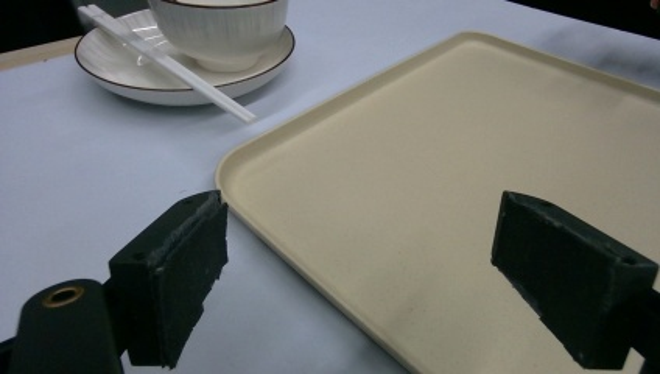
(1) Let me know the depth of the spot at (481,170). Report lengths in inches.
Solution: The spot at (481,170) sits about 9.6 inches away.
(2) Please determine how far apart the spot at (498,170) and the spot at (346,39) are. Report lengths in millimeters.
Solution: It comes to 254 millimeters.
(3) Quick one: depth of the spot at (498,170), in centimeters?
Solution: 24.6 centimeters.
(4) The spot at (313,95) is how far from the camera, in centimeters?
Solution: 31.2 centimeters from the camera.
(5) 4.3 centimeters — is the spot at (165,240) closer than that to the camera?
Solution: No
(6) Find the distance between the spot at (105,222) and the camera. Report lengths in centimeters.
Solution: The depth is 19.8 centimeters.
